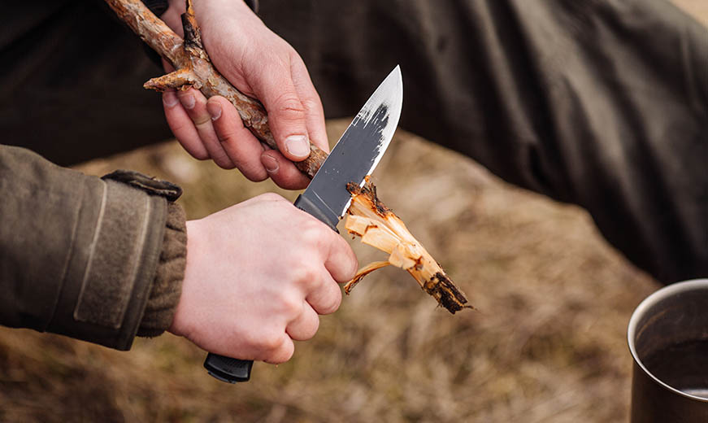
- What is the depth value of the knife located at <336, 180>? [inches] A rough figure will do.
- 23 in
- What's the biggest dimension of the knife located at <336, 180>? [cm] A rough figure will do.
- 22 cm
